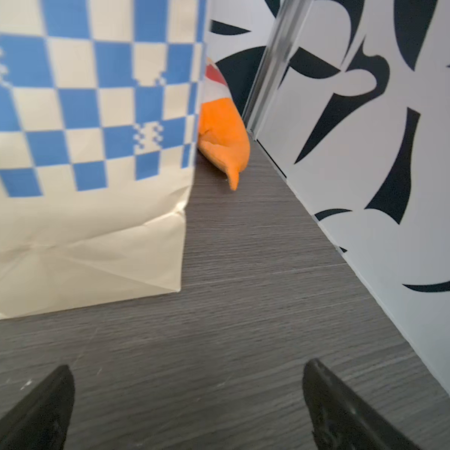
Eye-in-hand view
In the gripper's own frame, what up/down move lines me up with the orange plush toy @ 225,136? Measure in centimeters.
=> 4.3 centimeters up
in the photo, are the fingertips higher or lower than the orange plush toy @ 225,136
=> Lower
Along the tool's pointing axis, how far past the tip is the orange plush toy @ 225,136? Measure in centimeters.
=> 26.4 centimeters
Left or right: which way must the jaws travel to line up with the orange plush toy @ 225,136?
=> Right
